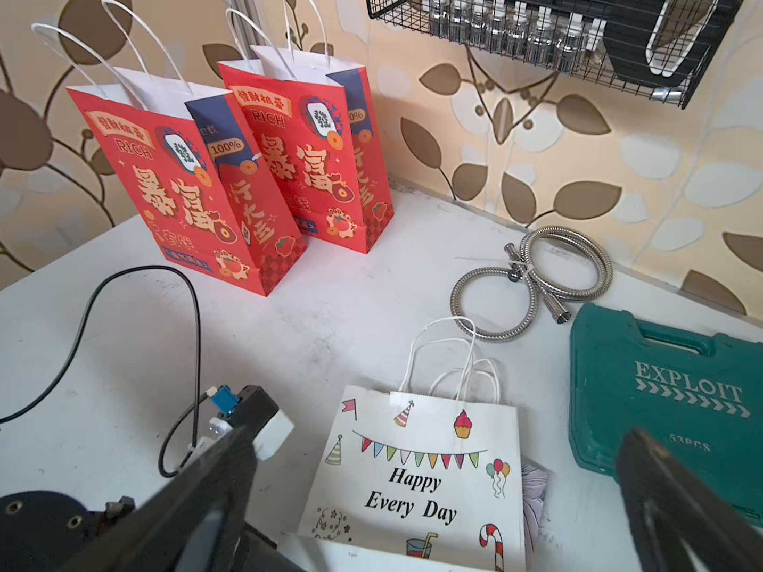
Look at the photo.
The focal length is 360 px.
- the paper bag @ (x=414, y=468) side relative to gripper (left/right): left
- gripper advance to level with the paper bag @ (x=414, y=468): 181 millimetres
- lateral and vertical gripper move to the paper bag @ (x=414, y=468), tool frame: 25 millimetres to the left, 276 millimetres down
